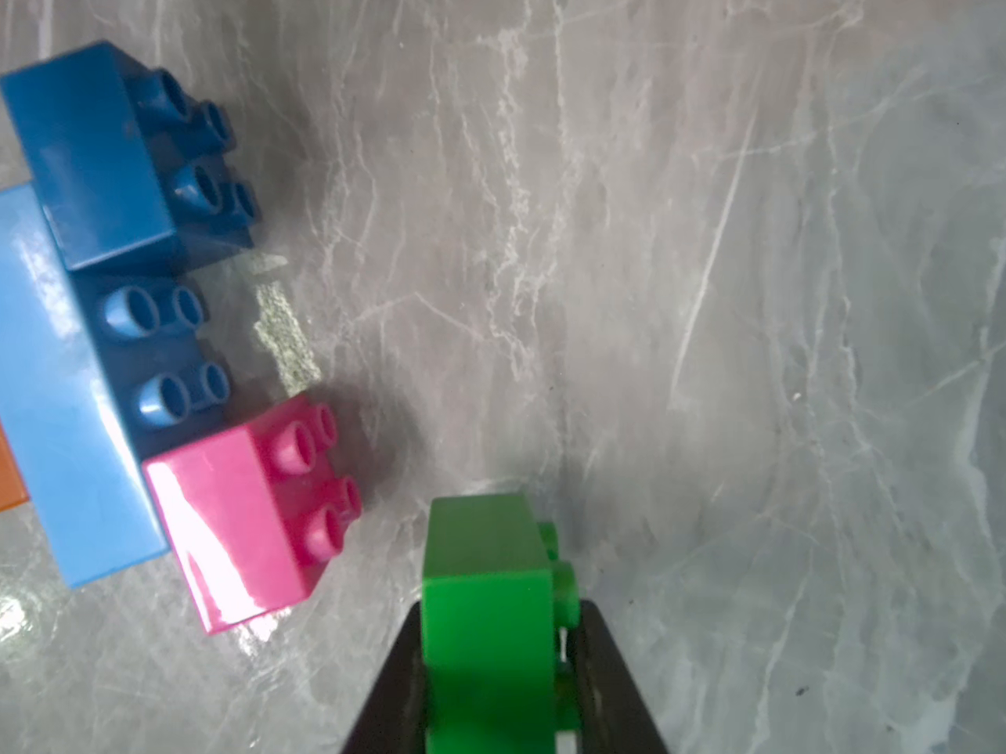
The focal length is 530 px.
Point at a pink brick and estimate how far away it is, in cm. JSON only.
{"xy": [258, 507], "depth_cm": 9.4}
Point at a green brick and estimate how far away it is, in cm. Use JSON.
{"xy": [499, 589], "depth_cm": 7.6}
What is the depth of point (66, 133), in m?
0.09
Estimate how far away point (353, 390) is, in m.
0.12
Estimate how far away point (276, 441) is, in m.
0.10
